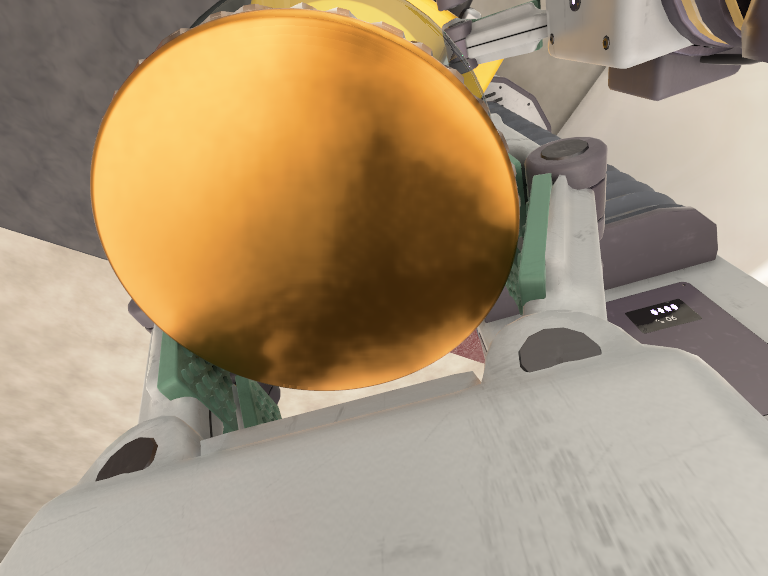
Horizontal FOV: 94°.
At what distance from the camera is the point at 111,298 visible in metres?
1.800

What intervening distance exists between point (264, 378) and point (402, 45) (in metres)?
0.065

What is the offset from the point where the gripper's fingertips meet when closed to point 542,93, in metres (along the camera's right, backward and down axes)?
(0.603, -1.217, -0.719)

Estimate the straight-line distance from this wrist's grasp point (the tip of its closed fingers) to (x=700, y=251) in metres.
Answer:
0.554

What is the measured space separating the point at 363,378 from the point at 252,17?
0.063m

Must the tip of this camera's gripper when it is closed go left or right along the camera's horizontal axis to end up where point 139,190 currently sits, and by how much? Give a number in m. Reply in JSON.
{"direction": "left", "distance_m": 0.031}

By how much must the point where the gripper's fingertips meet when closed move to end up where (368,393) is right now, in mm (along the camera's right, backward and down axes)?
(-99, -2237, 718)

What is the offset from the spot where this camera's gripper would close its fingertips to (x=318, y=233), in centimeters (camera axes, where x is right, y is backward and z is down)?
(-0.7, 7.2, 0.8)

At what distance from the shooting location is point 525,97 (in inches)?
43.93

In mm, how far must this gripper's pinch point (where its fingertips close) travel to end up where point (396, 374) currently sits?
63

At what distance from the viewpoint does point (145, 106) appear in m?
0.044

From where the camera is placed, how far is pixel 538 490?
0.028m

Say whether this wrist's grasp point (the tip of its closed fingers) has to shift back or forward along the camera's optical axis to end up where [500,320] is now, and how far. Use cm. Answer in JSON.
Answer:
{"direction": "forward", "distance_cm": 40.1}

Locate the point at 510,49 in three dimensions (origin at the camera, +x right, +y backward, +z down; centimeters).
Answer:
(6.3, -17.8, -11.9)

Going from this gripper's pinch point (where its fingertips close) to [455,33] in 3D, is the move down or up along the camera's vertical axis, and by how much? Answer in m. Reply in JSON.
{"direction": "up", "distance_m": 0.114}

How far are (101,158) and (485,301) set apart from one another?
2.48 inches

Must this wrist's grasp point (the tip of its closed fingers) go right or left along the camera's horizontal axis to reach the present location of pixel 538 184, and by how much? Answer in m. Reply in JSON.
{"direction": "right", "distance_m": 0.034}

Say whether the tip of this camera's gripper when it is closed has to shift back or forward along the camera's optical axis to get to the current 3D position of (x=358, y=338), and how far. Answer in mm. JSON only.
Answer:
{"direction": "back", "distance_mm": 58}

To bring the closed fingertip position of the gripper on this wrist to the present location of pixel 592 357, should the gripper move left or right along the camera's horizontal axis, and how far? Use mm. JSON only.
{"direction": "right", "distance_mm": 25}

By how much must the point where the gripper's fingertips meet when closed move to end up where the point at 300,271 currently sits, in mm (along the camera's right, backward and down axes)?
(-10, 68, 14)
